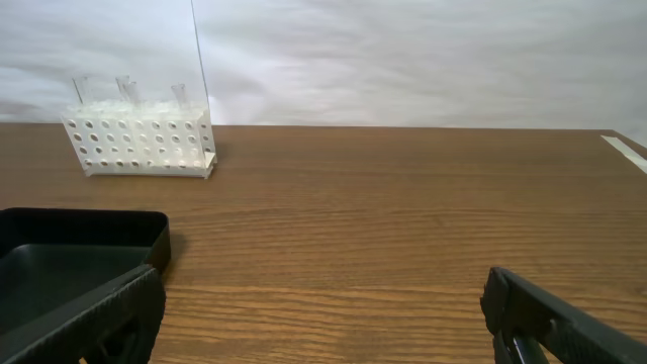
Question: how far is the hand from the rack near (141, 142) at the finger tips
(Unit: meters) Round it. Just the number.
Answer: 0.43

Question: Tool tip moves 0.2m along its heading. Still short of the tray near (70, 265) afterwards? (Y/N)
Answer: N.

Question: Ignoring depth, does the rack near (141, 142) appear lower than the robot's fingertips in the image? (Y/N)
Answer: N.

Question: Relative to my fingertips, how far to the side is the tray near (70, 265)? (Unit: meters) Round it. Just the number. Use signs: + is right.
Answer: -0.26

